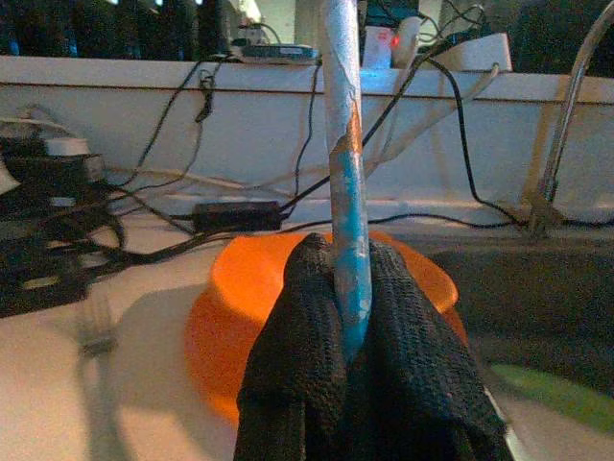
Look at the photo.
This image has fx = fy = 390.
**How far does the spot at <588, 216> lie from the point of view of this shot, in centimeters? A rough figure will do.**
I'd say 65 centimeters.

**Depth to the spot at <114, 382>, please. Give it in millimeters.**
Close to 275 millimeters.

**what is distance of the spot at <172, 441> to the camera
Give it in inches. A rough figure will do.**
9 inches from the camera.

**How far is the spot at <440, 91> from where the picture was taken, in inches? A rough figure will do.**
It's roughly 21 inches from the lens.

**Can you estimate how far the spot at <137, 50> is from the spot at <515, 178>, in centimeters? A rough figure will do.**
That's roughly 61 centimeters.

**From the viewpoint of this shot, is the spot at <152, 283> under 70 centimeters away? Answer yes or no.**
Yes

